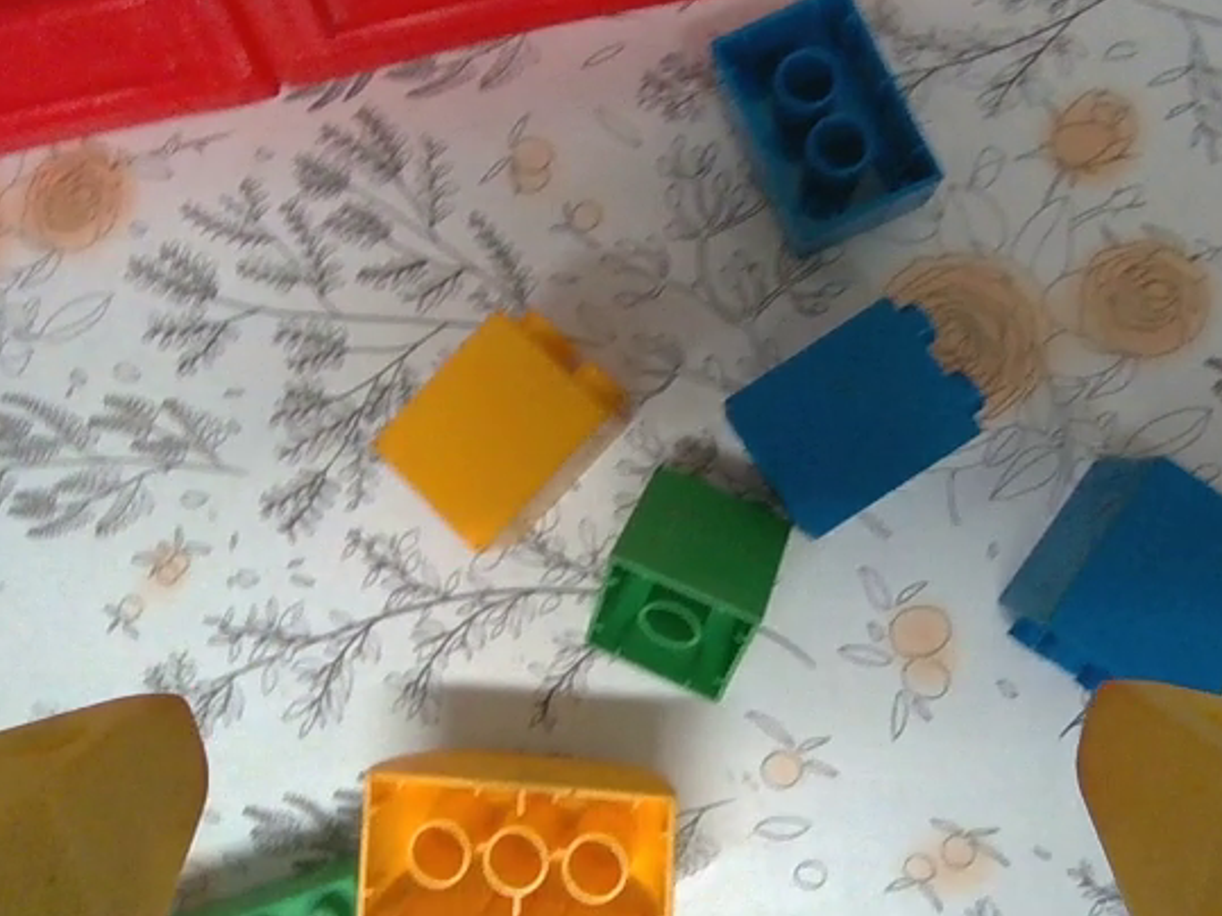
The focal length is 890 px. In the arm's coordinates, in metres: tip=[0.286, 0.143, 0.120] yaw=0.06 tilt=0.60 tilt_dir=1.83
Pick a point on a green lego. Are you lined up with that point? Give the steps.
Green lego: pixel (699, 552)
Spot straight below the gripper: (697, 634)
Gap right in the picture: about 0.002 m
Gap up in the picture: about 0.017 m
Picture right, in the arm's axes = (cos(yaw), sin(yaw)) = (cos(0.06), sin(0.06)) = (0.998, 0.060)
Picture up, in the arm's axes = (-sin(yaw), cos(yaw)) = (-0.060, 0.998)
Move = gap right * picture right + gap up * picture up = 0.002 * (0.998, 0.060) + 0.017 * (-0.060, 0.998) = (0.001, 0.017) m
Target = tip + move = (0.286, 0.143) + (0.001, 0.017) = (0.287, 0.160) m
Distance to move = sqrt(0.001^2 + 0.017^2) = 0.017 m
Lined up (within 0.02 m)? 0.017 < 0.02, so yes
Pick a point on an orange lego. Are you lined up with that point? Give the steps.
Orange lego: pixel (486, 846)
Spot straight below the gripper: (697, 634)
Gap right in the picture: about -0.043 m
Gap up in the picture: about -0.042 m
Picture right, in the arm's axes = (cos(yaw), sin(yaw)) = (cos(0.06), sin(0.06)) = (0.998, 0.060)
Picture up, in the arm's axes = (-sin(yaw), cos(yaw)) = (-0.060, 0.998)
Move = gap right * picture right + gap up * picture up = -0.043 * (0.998, 0.060) + (-0.042) * (-0.060, 0.998) = (-0.040, -0.044) m
Target = tip + move = (0.286, 0.143) + (-0.040, -0.044) = (0.246, 0.099) m
Distance to move = sqrt((-0.040)^2 + (-0.044)^2) = 0.059 m
Lined up (within 0.02 m)? 0.059 >= 0.02, so no
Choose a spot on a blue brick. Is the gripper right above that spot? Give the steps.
Blue brick: pixel (844, 162)
Spot straight below the gripper: (697, 634)
Gap right in the picture: about 0.034 m
Gap up in the picture: about 0.100 m
Picture right, in the arm's axes = (cos(yaw), sin(yaw)) = (cos(0.06), sin(0.06)) = (0.998, 0.060)
Picture up, in the arm's axes = (-sin(yaw), cos(yaw)) = (-0.060, 0.998)
Move = gap right * picture right + gap up * picture up = 0.034 * (0.998, 0.060) + 0.100 * (-0.060, 0.998) = (0.028, 0.102) m
Target = tip + move = (0.286, 0.143) + (0.028, 0.102) = (0.314, 0.245) m
Distance to move = sqrt(0.028^2 + 0.102^2) = 0.106 m
Lined up (within 0.02 m)? 0.106 >= 0.02, so no
